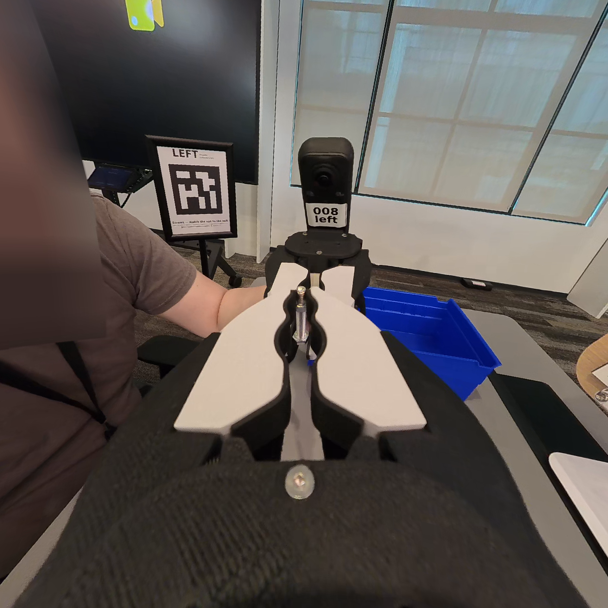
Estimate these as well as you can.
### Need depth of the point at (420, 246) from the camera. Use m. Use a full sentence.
In this image, the depth of the point at (420, 246) is roughly 2.8 m.

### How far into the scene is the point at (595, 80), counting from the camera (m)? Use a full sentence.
Looking through the camera, the point at (595, 80) is about 2.0 m away.

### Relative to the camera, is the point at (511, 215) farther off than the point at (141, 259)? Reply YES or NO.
YES.

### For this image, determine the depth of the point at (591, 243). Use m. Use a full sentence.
Along the camera's viewing axis, the point at (591, 243) is 2.5 m out.

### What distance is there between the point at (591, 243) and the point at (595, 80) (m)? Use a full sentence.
The point at (595, 80) lies at a distance from the point at (591, 243) of about 1.4 m.

